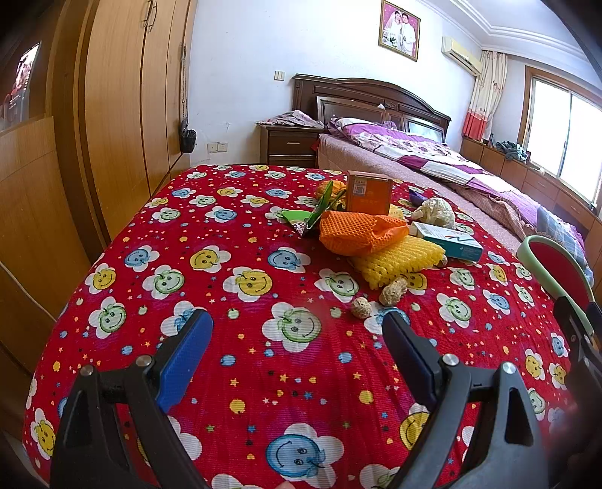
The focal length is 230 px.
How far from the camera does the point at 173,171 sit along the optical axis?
45.78 inches

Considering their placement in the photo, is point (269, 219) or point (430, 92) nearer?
point (269, 219)

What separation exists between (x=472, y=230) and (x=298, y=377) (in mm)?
361

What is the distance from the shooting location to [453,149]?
2565mm

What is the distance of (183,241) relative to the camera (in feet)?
0.717

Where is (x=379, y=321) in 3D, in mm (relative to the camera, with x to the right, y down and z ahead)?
(60, 54, 158)

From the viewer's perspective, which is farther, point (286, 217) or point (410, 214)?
point (410, 214)

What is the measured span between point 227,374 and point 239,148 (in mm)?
2043

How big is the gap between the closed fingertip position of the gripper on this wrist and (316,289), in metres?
0.051

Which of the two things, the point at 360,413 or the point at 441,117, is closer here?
the point at 360,413

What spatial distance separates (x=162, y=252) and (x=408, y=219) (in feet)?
1.041

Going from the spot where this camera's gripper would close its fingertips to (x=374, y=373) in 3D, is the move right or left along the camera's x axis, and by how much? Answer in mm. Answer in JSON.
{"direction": "right", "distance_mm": 47}

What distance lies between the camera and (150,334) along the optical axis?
129 mm

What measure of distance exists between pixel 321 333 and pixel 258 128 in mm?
2022

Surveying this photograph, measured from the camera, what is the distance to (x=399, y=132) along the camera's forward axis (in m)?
1.774

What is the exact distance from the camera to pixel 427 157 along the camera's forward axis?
136.9 cm

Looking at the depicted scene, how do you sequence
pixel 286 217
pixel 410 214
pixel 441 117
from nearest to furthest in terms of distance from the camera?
1. pixel 286 217
2. pixel 410 214
3. pixel 441 117

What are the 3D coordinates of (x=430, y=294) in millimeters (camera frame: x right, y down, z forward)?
(119, 41, 183)

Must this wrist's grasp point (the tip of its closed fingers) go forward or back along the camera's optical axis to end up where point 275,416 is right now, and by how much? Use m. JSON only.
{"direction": "back", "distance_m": 0.031}

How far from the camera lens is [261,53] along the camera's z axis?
1.400 m

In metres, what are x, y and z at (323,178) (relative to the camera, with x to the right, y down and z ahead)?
(0.046, -0.131, 0.414)

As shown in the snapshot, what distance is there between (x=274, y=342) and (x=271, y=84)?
2077 millimetres

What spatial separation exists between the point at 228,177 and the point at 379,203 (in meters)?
0.279

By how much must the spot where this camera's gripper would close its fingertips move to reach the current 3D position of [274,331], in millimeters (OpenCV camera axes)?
(-15, 20, 16)

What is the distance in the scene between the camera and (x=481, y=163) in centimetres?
230.8

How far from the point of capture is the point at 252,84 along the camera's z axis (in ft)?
5.109

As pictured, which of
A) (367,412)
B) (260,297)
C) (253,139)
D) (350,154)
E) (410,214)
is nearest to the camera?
(367,412)
